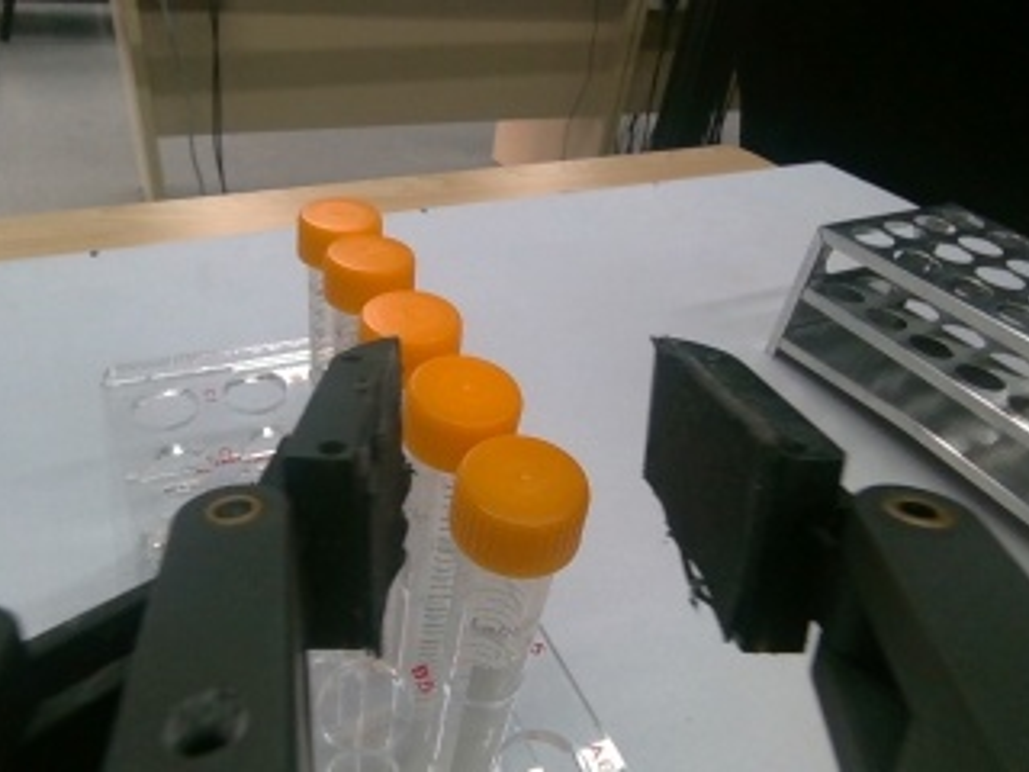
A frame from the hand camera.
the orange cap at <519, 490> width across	1.9 centimetres
